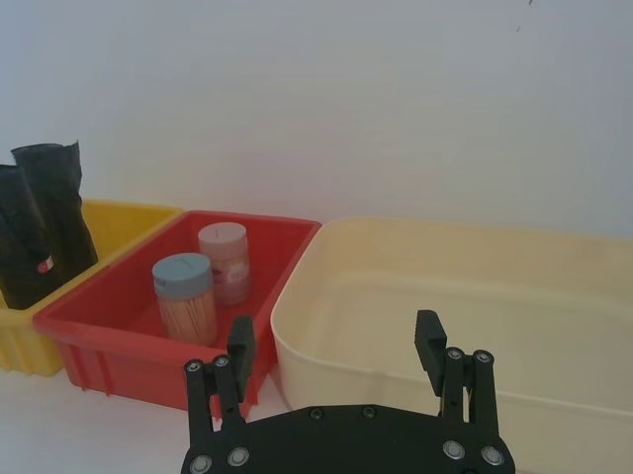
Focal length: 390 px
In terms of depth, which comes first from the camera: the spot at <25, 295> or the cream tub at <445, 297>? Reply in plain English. Pretty sure it's the spot at <25, 295>.
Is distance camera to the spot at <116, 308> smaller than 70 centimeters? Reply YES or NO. YES
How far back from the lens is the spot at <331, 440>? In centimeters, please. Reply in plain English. The spot at <331, 440> sits about 10.3 centimeters away.
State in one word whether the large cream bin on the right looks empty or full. Empty
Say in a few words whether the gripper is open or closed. The gripper is open.
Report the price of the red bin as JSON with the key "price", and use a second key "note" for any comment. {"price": null, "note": "The price can't be told from the photo."}
